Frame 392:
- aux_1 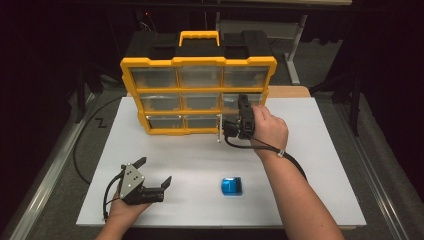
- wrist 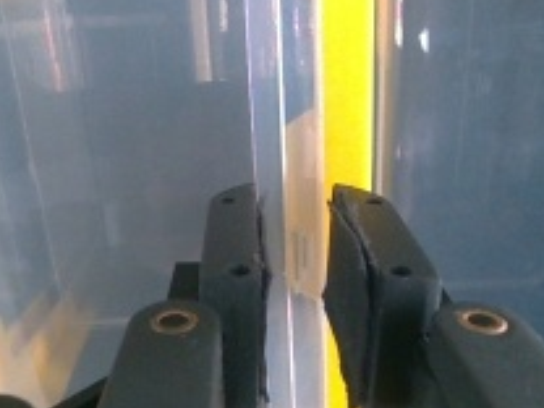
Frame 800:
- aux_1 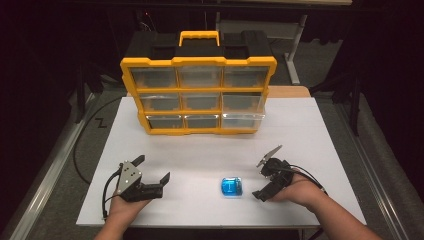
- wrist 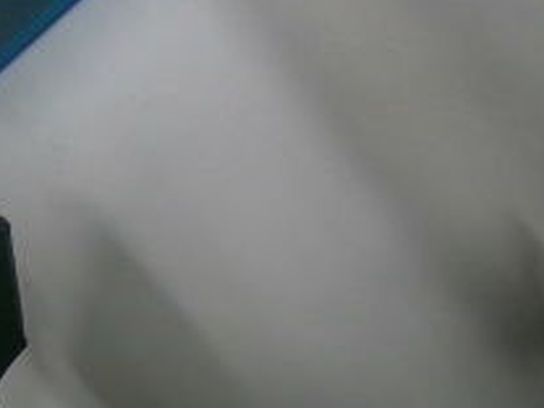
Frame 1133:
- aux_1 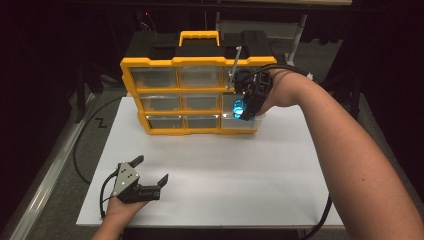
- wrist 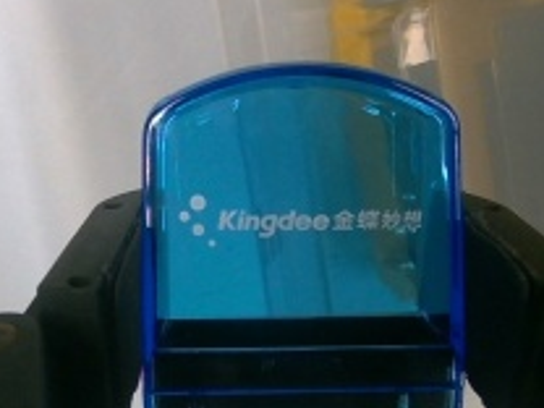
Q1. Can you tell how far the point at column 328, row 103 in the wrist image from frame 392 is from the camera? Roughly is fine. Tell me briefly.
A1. About 9 centimeters from the camera.

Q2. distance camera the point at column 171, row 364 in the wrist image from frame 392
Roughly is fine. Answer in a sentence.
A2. Its depth is about 6 centimeters.

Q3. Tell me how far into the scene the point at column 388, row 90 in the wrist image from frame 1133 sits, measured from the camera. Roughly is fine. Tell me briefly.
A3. Estimated at 9 centimeters.

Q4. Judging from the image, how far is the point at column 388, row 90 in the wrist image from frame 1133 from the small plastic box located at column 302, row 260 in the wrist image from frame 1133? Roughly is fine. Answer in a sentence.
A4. They're about 3 centimeters apart.

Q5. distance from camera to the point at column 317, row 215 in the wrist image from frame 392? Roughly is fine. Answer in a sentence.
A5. I'd estimate 10 centimeters.

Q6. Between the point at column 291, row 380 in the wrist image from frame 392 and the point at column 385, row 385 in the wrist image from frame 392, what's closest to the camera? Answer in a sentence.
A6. That would be the point at column 385, row 385 in the wrist image from frame 392.

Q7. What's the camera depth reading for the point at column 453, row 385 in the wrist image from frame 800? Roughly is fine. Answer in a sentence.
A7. It's 11 centimeters away.

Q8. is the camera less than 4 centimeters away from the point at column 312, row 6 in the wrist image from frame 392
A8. no

